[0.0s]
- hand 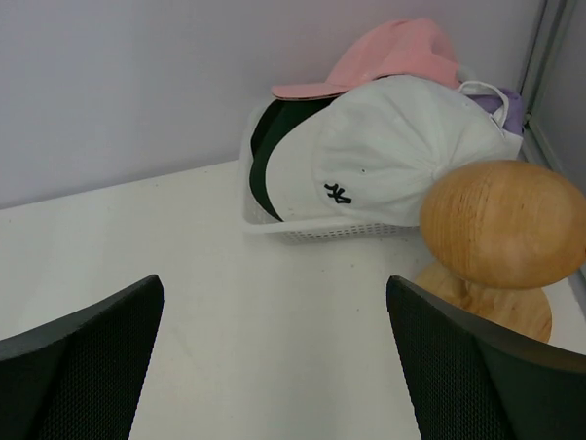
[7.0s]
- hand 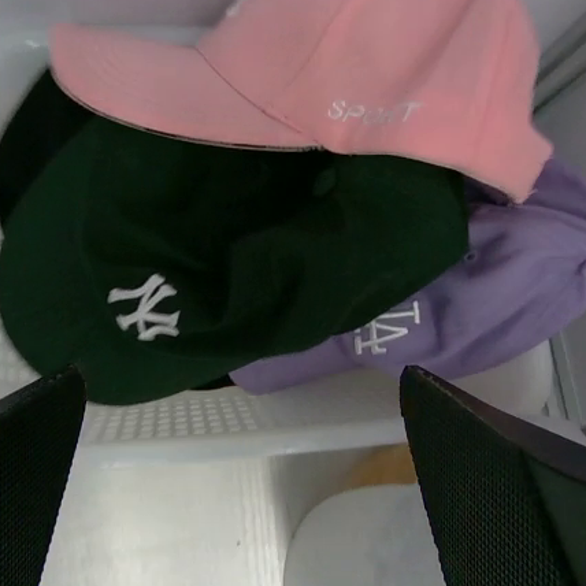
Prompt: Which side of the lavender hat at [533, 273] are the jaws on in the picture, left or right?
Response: left

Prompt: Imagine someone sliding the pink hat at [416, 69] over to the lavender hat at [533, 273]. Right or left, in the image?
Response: right

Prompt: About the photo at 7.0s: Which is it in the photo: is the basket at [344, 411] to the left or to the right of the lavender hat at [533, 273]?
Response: left

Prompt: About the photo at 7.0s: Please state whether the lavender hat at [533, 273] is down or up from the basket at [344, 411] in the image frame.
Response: up

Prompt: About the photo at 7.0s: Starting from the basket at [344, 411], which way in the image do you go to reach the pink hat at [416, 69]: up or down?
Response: up

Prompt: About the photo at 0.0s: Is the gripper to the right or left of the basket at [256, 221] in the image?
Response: right

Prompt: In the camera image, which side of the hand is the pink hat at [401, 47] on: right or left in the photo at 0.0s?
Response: right

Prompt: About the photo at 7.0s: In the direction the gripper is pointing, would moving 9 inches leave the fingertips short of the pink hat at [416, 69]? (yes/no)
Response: no

